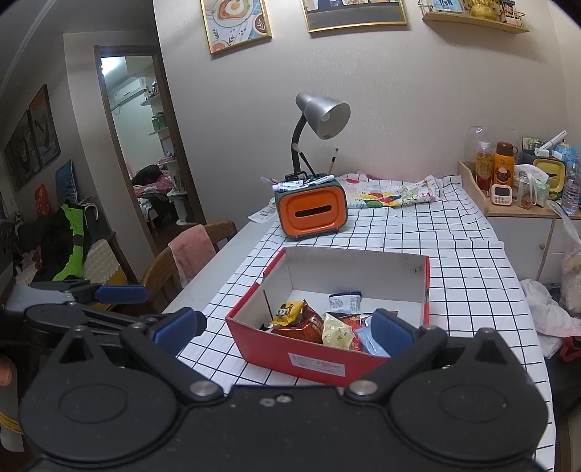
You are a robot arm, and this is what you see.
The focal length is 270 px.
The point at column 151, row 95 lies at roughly 2.56 metres from the camera.
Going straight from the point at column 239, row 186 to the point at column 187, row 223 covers 2.33 metres.
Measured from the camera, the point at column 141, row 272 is 2.11 metres away.
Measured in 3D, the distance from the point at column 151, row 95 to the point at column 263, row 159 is 2.46 metres.
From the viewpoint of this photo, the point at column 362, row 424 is 0.05 metres away.
